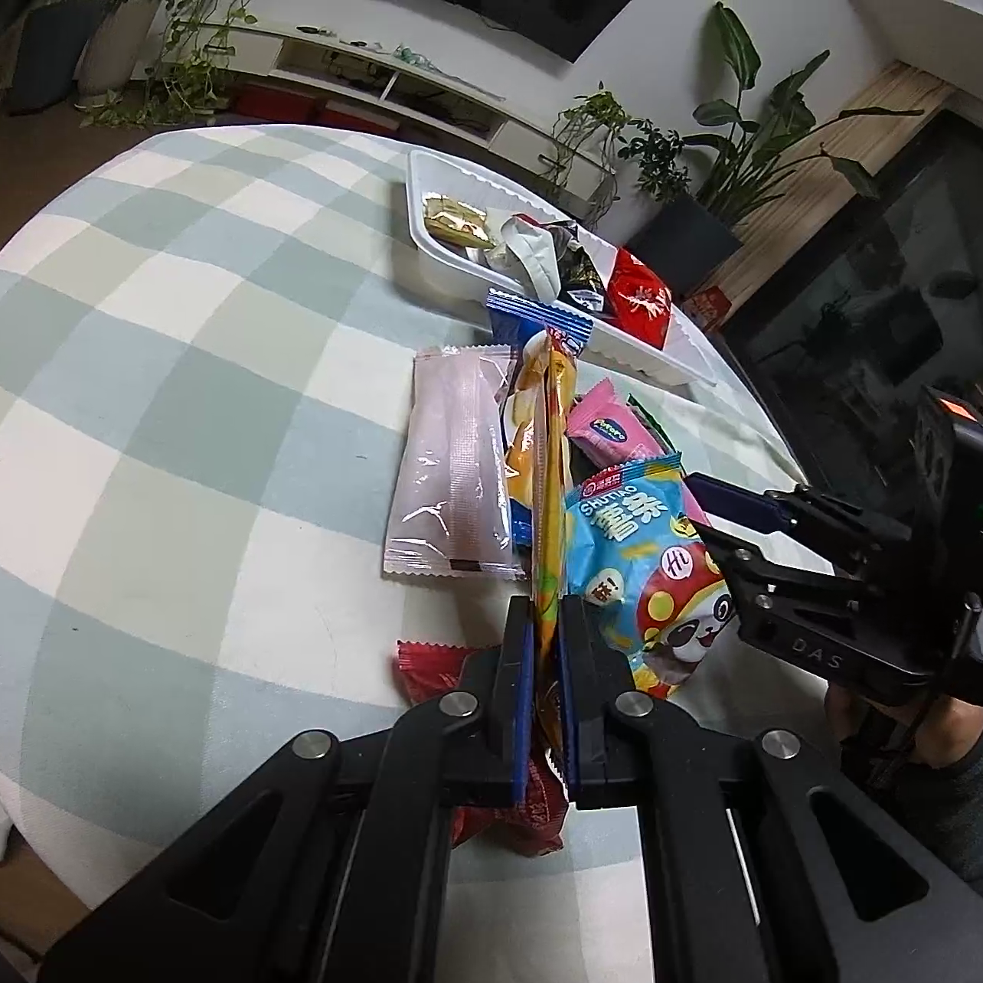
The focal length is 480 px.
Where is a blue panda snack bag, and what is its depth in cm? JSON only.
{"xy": [637, 566], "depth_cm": 15.2}
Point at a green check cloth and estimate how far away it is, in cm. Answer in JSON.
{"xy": [177, 383], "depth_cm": 13.0}
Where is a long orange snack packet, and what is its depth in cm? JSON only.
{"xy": [549, 459], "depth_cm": 12.4}
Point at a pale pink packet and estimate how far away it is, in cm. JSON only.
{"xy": [453, 467], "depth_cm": 17.3}
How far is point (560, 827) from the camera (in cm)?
11.0
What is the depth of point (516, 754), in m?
0.07
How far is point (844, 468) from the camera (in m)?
2.27
